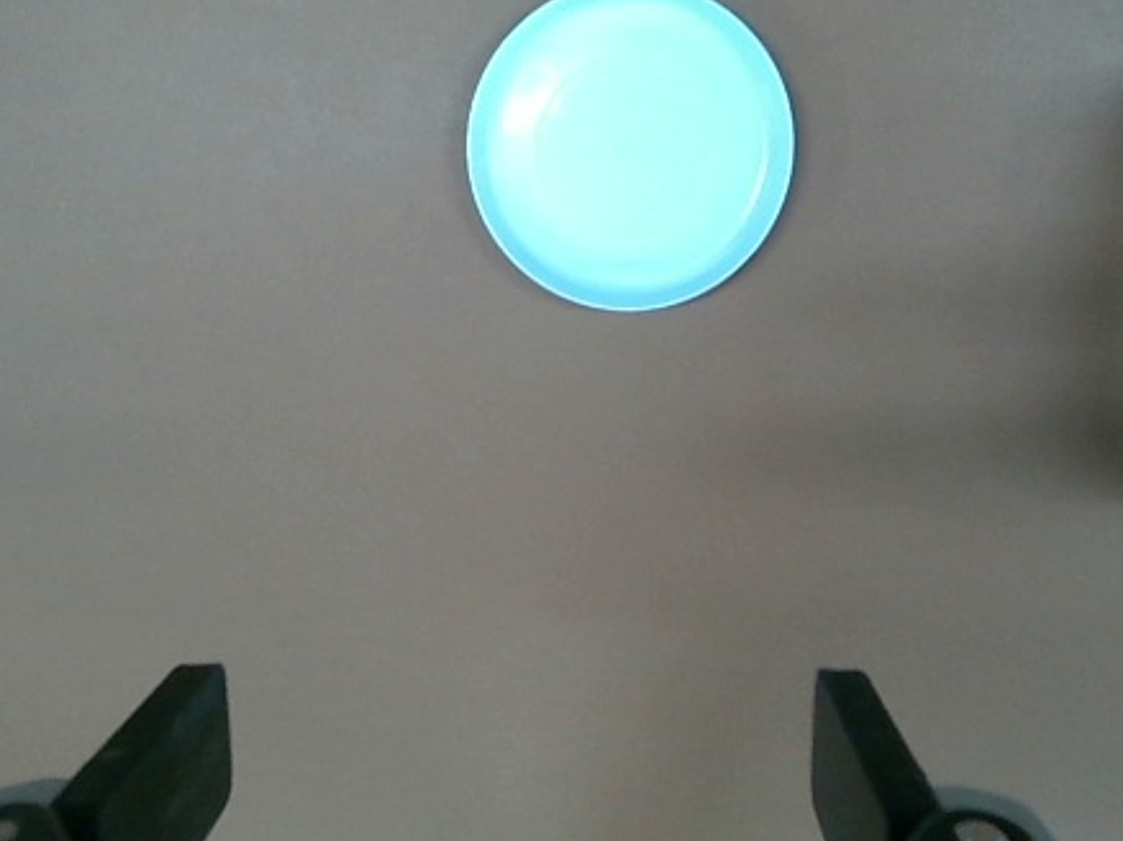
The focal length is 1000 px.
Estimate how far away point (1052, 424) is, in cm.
59.1
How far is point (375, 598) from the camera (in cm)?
64.3
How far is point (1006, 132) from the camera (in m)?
0.56
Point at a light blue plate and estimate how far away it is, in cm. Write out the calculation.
Pixel: (629, 134)
Edges: (467, 144), (793, 144)
Apparent size = 793 − 467 = 326 px
Actual size ≈ 18.5 cm
Depth = focal length × actual size / apparent size = 1000 × 18.5 / 326 = 56.7 cm
